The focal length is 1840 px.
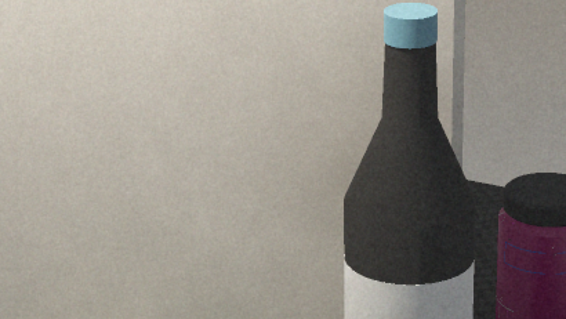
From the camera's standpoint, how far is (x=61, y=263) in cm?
111.5

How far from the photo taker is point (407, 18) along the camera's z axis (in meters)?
1.01

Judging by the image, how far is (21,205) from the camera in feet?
3.60

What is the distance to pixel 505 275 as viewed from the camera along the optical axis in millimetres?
1229

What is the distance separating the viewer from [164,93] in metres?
1.08

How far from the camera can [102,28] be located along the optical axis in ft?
3.48

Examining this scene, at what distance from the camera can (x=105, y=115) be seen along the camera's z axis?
108.1cm
